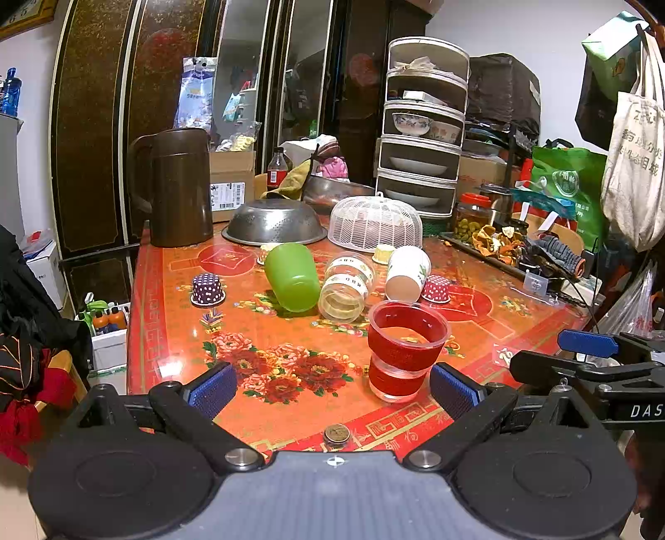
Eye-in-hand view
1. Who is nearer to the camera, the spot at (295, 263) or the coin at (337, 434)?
The coin at (337, 434) is in front.
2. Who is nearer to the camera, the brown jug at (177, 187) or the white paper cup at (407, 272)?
The white paper cup is in front.
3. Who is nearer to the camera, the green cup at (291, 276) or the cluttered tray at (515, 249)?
The green cup is in front.
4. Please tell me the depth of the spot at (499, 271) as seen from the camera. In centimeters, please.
Its depth is about 62.5 centimeters.
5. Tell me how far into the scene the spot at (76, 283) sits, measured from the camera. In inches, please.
Estimated at 37.9 inches.
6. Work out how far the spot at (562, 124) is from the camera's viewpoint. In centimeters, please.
I'd say 91.7 centimeters.
